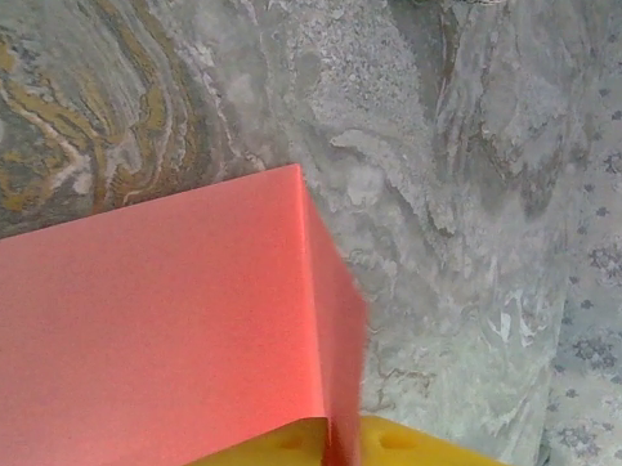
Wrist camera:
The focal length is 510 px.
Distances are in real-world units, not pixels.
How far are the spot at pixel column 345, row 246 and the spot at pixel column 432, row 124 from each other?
~8.0 cm.

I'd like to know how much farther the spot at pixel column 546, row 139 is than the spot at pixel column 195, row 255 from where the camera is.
~25.9 cm.

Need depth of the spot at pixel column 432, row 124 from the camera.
~22.5 cm.

